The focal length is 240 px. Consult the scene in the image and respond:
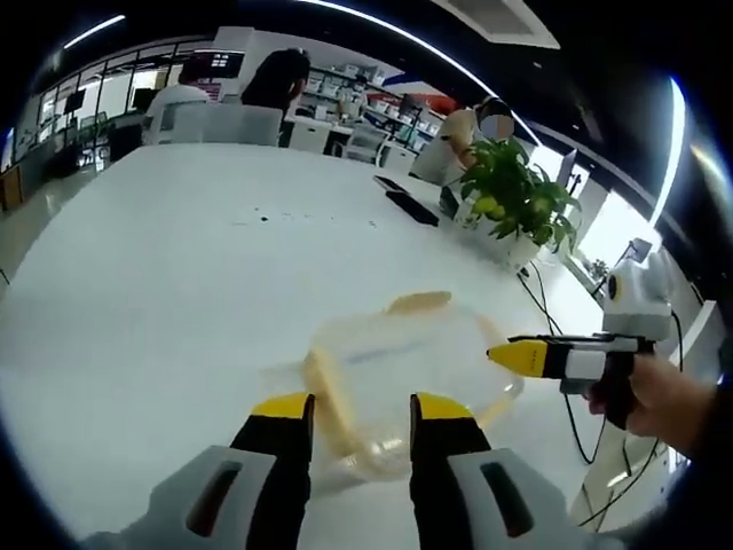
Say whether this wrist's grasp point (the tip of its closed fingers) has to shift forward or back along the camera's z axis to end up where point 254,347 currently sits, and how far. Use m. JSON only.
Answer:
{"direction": "forward", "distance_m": 0.068}

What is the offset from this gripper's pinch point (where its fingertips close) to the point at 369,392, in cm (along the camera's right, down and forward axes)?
(0.8, 4.3, 7.1)

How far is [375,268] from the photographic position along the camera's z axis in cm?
34.9

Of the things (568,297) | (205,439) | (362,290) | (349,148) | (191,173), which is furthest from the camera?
(349,148)

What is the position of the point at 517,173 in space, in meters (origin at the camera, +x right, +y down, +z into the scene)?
(0.366, -0.263, 0.447)

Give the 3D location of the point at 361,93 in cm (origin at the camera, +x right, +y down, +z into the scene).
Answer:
(-3.0, -333.1, 327.4)

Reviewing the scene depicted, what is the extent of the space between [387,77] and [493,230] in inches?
228.48

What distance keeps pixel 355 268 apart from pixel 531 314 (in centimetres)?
41.0

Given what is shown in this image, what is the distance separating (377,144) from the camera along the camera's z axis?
8.834 feet

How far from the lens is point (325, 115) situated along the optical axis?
13.376ft

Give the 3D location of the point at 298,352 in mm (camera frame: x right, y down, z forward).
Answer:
(-58, 61, 205)

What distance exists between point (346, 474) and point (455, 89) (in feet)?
21.293

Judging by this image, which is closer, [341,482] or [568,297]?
[341,482]

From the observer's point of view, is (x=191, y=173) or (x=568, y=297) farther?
(x=568, y=297)

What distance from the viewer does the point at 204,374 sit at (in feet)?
0.503

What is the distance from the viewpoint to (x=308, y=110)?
3913mm

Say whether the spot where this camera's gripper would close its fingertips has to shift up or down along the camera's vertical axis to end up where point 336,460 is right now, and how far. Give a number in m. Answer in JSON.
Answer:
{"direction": "down", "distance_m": 0.078}

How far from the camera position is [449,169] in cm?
120.2

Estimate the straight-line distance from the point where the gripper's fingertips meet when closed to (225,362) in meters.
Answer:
0.121

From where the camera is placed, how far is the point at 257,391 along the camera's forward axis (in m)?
0.164

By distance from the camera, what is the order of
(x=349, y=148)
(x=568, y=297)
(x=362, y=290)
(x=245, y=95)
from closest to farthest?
(x=362, y=290)
(x=568, y=297)
(x=245, y=95)
(x=349, y=148)

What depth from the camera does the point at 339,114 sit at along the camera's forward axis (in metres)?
3.247

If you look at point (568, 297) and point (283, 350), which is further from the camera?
point (568, 297)

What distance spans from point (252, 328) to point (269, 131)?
0.895 m

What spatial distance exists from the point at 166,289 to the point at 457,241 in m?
0.600

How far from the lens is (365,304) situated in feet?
0.933

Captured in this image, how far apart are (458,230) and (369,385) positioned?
57.8 cm
